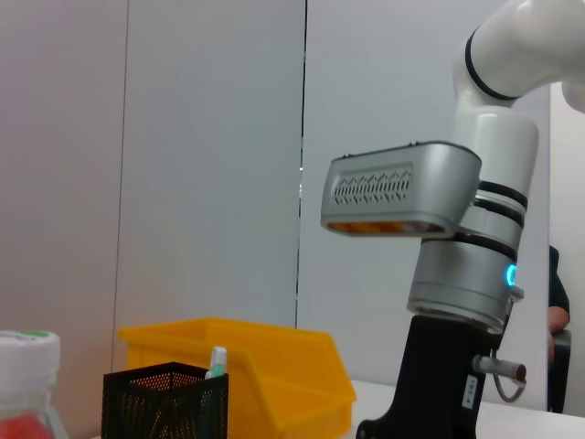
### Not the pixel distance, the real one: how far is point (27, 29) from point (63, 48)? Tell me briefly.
Around 4 cm, point to point.

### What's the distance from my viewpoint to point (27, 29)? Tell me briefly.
Depth: 56 cm.

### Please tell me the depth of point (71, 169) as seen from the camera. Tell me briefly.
Roughly 60 cm from the viewpoint.

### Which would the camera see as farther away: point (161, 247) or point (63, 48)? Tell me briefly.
Point (161, 247) is further away.

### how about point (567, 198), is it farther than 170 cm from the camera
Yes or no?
yes

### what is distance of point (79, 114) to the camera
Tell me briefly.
Estimated at 61 cm.

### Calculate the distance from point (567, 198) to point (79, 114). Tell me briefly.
roughly 223 cm

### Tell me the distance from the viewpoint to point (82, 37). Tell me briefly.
It's roughly 62 cm from the lens.

